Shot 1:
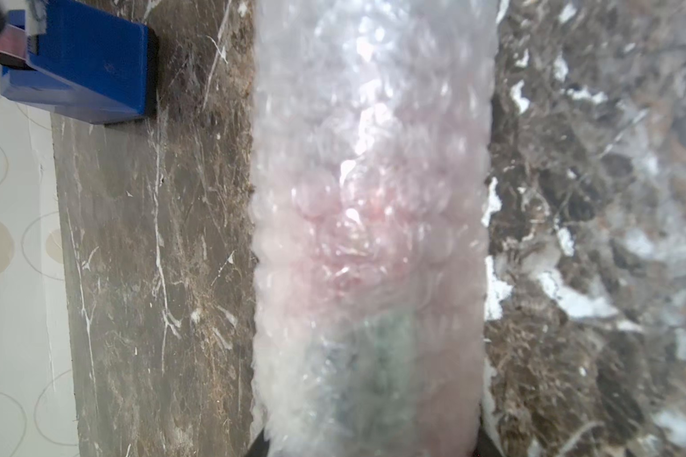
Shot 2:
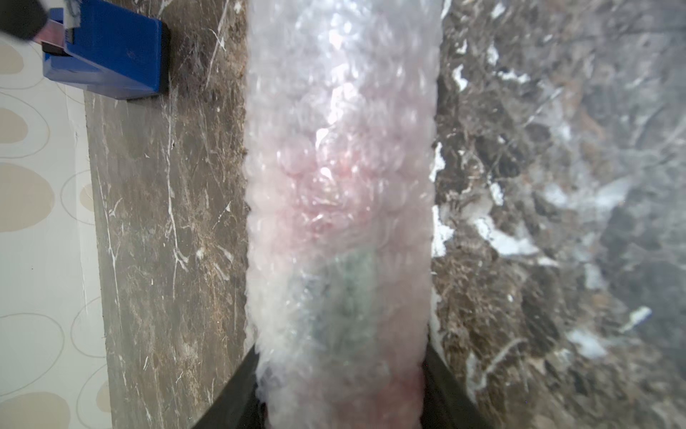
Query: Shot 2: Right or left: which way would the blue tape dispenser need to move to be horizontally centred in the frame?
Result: right
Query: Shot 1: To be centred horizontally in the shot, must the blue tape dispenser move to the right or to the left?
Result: right
